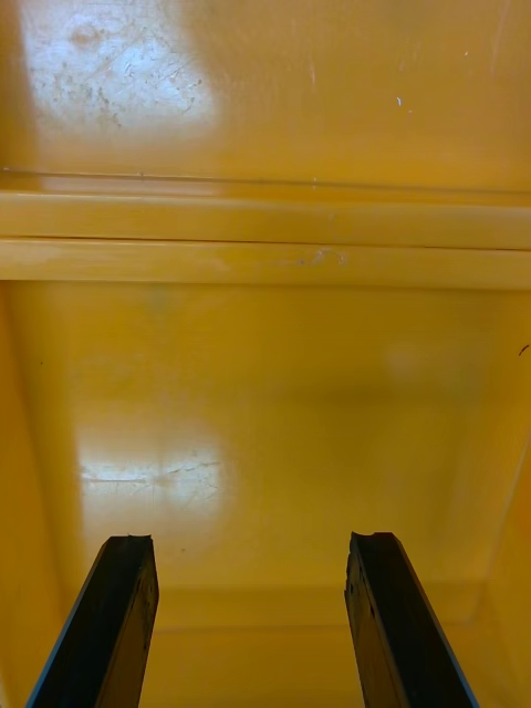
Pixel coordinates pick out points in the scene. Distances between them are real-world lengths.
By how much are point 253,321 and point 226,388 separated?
0.042 metres

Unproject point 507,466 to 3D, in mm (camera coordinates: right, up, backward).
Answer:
(160, -78, -274)

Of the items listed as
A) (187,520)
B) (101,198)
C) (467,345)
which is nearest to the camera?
(101,198)

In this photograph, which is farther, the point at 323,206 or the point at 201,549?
the point at 201,549

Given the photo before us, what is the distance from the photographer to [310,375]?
9.60 inches

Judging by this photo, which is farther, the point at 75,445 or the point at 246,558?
the point at 246,558

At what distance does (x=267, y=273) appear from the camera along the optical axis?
157 millimetres

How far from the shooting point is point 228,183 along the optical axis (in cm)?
20.4

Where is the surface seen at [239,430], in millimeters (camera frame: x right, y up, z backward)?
(-9, -51, -254)

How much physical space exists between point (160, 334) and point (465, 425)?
0.187 m

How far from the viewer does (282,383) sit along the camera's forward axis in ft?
0.803

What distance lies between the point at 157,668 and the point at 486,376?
0.287 meters

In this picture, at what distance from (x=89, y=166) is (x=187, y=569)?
25.3 centimetres

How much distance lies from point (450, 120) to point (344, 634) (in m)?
0.336

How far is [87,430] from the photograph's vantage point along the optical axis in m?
0.250

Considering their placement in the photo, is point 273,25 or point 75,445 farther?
point 75,445

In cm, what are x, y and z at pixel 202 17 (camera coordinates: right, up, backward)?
(-2.2, 13.8, -18.2)

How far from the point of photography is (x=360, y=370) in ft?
0.800

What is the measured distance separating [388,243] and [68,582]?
0.297 meters

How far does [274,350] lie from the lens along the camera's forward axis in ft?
0.779

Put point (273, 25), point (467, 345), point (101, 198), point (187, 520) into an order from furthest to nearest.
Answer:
point (187, 520) → point (467, 345) → point (273, 25) → point (101, 198)

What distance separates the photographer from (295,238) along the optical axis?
6.06 inches

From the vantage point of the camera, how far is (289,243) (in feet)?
0.506
